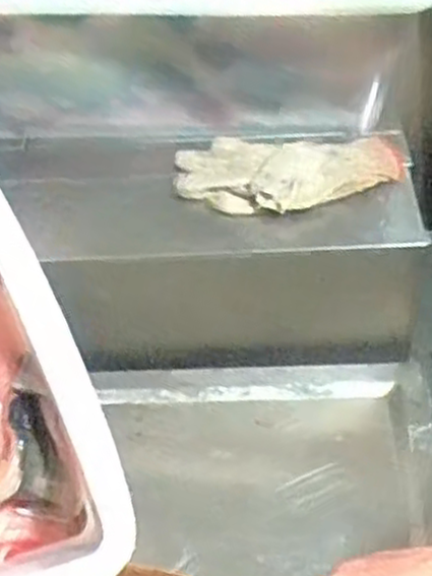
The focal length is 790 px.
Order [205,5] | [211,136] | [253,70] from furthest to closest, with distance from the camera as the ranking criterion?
1. [211,136]
2. [253,70]
3. [205,5]

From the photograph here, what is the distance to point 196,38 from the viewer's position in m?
0.641

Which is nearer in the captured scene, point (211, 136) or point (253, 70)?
point (253, 70)

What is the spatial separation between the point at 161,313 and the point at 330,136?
238 millimetres

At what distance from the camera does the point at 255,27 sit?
621mm

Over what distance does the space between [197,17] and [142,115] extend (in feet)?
0.448

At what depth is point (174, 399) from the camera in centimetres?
69.0

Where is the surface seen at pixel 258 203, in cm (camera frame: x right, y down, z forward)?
(3.6, -7.0, 66.2)

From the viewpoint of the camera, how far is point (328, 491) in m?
0.629

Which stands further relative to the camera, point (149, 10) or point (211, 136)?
point (211, 136)

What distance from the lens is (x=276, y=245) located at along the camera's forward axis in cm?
63.7

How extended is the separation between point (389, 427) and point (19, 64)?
437 mm

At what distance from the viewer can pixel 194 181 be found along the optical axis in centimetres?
69.8

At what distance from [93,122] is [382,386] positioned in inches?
13.96

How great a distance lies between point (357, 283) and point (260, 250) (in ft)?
0.302

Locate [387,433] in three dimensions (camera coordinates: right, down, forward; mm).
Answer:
(145, 123, 663)

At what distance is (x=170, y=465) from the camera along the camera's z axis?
64.9 centimetres

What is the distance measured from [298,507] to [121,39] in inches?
15.81

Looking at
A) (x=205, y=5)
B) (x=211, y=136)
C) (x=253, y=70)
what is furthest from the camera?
(x=211, y=136)

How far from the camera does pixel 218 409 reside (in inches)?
26.97

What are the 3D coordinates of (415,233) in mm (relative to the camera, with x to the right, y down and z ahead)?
(160, -44, 635)

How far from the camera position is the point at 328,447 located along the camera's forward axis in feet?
2.157

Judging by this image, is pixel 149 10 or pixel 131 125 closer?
pixel 149 10
